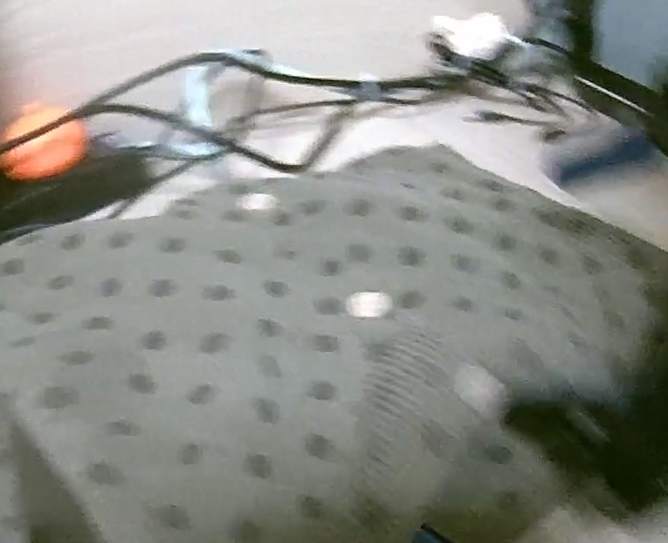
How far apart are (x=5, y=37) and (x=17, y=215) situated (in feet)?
0.42

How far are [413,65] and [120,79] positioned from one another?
0.24m

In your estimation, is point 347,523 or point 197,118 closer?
point 347,523

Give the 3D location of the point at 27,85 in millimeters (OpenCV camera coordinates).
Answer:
(-204, -136, 405)

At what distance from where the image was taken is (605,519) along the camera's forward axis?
20.8cm

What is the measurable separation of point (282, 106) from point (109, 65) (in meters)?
0.13

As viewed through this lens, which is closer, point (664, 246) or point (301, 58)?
point (664, 246)

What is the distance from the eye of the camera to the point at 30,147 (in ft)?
1.24

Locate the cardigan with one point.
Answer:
[242,369]

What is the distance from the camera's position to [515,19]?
0.56 metres

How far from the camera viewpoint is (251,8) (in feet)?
1.49

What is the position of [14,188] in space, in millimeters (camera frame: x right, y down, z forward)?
(-202, -59, 383)

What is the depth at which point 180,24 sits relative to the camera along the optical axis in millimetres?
436

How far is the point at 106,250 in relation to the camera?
0.28m

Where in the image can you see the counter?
(372, 134)

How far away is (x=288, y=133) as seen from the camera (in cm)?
48.3

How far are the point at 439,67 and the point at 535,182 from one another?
0.18 m

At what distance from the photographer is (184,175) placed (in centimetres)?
44.0
